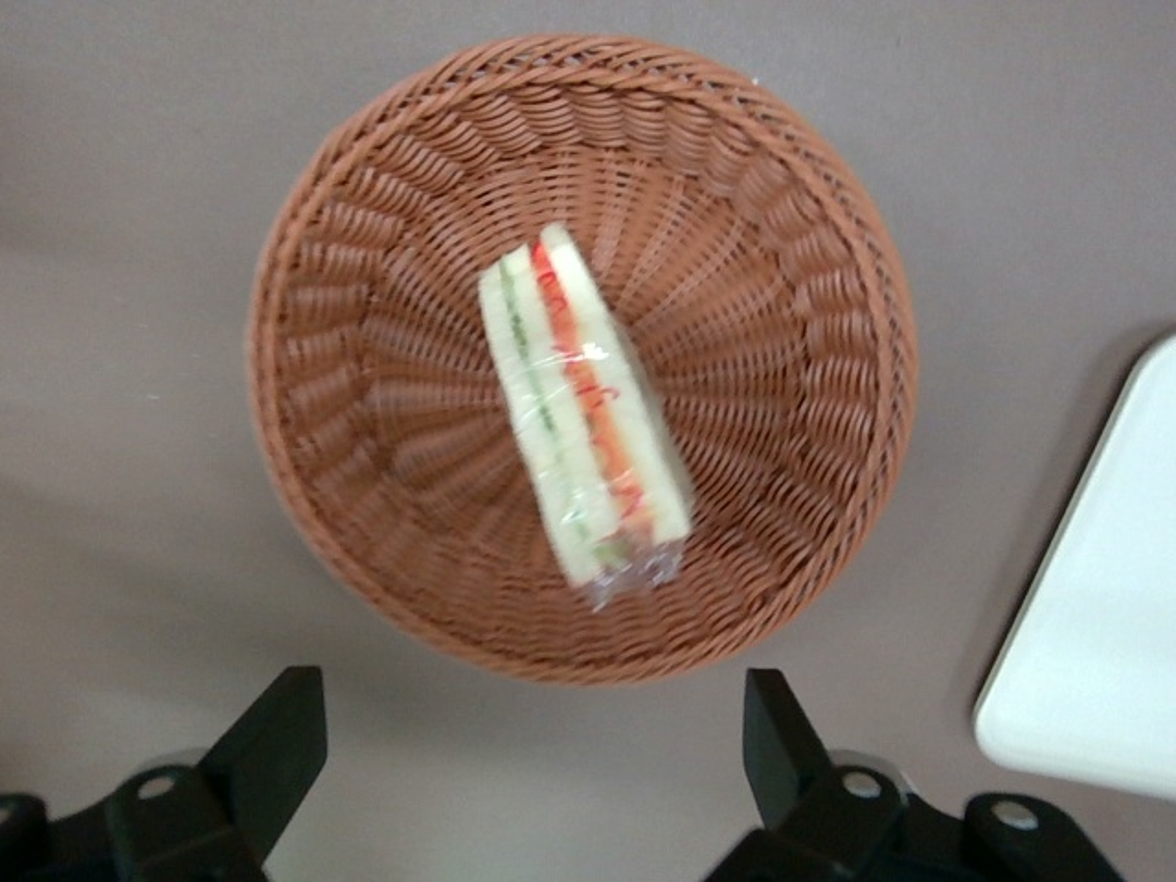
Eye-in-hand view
the sandwich is the destination; in depth from the camera, the tray @ column 1103, row 627 goes closer
camera-frame move from the tray @ column 1103, row 627 to the basket @ column 772, row 276: 20.1 centimeters to the left, 17.9 centimeters up and 6.6 centimeters back
Moving the sandwich over to the basket @ column 772, row 276 requires a horizontal shift in the frame to the right.
the on-screen vertical direction for getting the tray @ column 1103, row 627 to the sandwich is up
